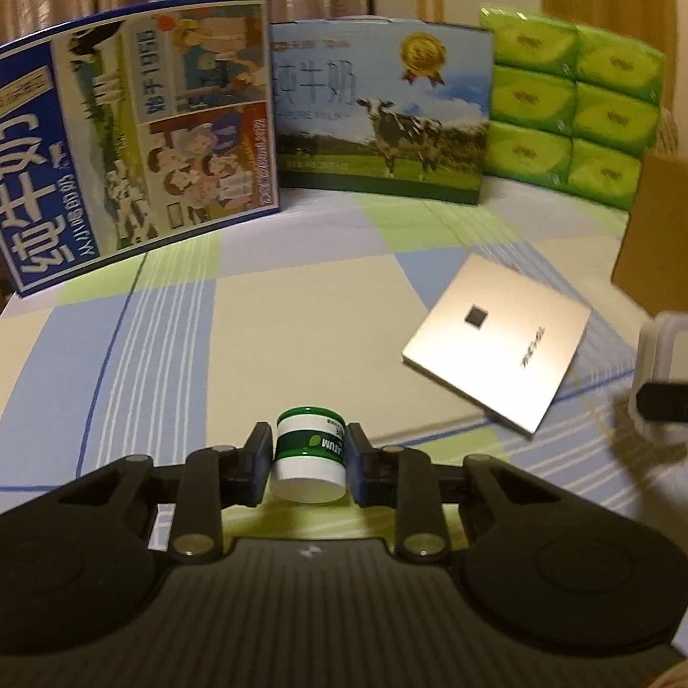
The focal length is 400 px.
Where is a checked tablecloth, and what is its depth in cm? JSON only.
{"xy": [171, 338], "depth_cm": 24.8}
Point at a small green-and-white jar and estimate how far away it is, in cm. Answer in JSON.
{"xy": [309, 454], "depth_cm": 13.1}
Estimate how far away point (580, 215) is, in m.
0.386
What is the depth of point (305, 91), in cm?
36.1
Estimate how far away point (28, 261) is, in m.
0.280
